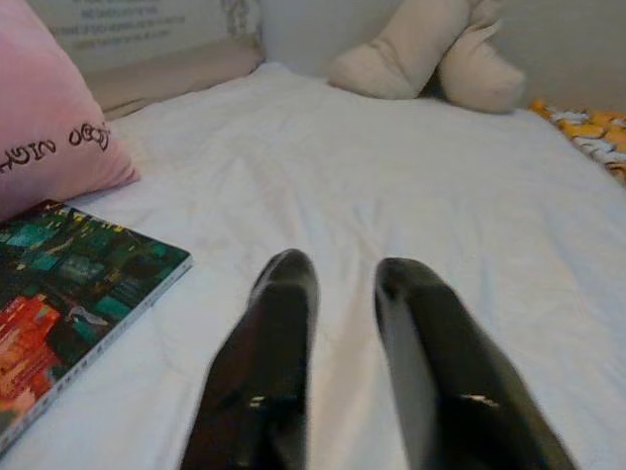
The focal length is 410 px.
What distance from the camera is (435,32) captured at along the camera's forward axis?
3.166 feet

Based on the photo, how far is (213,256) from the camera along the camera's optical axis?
0.356m

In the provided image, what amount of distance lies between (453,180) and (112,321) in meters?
0.479

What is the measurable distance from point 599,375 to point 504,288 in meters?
0.100

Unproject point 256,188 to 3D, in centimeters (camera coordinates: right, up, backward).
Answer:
(-6.8, 5.6, -49.1)

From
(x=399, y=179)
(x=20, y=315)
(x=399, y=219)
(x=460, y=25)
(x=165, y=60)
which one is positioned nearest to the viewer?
(x=20, y=315)

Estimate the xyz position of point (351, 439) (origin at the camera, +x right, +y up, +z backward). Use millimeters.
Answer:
(21, -113, -226)

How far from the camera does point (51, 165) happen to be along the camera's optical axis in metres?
0.365

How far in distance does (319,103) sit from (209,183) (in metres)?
0.462

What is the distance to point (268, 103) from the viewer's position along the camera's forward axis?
833mm

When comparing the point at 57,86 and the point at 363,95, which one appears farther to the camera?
the point at 363,95

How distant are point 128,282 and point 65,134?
173 mm

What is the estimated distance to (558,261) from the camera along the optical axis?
42.2 centimetres

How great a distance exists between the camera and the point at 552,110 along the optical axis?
1048 millimetres

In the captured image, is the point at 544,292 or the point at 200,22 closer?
the point at 544,292

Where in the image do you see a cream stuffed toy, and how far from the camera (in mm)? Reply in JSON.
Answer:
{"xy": [424, 59], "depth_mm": 995}

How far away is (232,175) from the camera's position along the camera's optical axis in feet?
1.689

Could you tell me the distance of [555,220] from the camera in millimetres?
505
